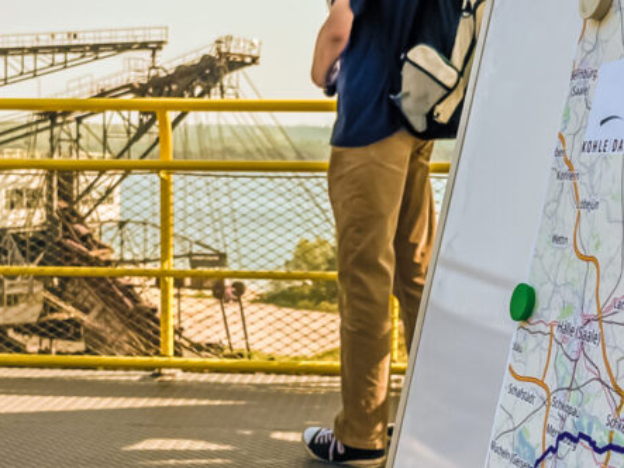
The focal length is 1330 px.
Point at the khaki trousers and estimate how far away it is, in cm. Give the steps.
Position in the image: (378, 269)
Edge pixels: (361, 447), (393, 136)
Apparent span = √((393 - 361)² + (447 - 136)²) = 313 px
True span ≈ 91.3 cm
Depth = focal length × true span / apparent span = 1330 × 91.3 / 313 = 388.0 cm
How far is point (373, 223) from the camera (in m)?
3.81
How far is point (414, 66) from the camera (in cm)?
361.6
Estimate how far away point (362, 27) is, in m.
3.78
